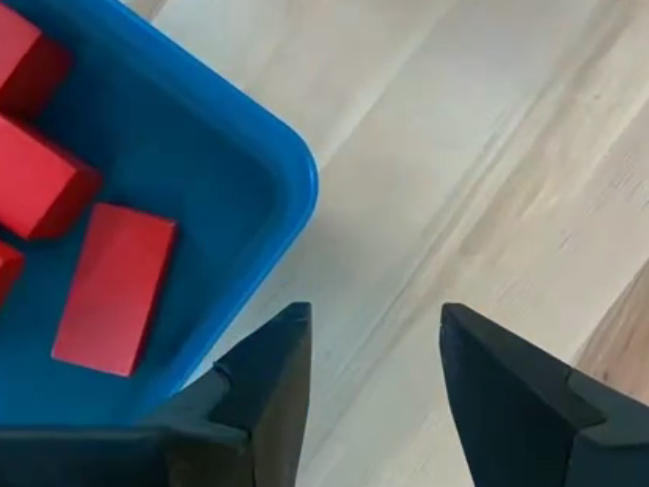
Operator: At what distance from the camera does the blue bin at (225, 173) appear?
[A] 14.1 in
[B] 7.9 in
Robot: [B] 7.9 in
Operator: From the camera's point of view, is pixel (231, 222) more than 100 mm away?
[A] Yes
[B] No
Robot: [A] Yes
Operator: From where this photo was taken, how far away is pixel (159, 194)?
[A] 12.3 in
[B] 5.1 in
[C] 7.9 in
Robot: [C] 7.9 in
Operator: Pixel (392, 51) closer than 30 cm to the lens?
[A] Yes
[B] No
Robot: [A] Yes
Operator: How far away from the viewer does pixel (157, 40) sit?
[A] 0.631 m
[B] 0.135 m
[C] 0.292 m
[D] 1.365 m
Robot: [B] 0.135 m
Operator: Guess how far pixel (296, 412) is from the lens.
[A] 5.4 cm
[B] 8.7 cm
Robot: [B] 8.7 cm
